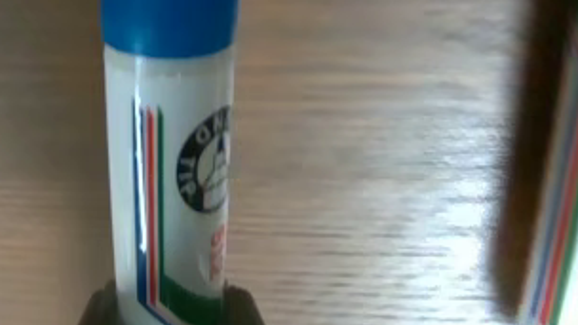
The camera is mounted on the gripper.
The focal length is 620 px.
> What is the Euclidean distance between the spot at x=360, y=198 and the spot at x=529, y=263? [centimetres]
Approximately 2.7 centimetres.
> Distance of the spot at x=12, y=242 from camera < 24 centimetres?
Yes.
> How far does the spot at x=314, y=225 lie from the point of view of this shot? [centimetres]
Approximately 11.1 centimetres.
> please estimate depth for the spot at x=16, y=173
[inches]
Approximately 4.1 inches.
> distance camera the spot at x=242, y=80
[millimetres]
Approximately 95 millimetres.
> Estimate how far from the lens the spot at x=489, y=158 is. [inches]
Approximately 4.1 inches.
